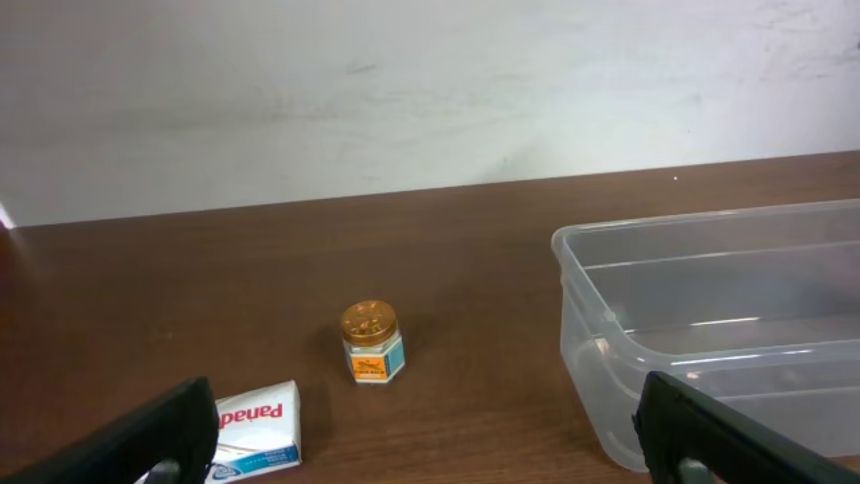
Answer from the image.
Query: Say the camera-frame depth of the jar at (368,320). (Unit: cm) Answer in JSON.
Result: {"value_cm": 29.9}
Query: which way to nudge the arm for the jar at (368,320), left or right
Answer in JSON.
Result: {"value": "left"}
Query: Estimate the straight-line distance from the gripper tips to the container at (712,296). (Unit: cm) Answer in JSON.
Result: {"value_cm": 31.3}
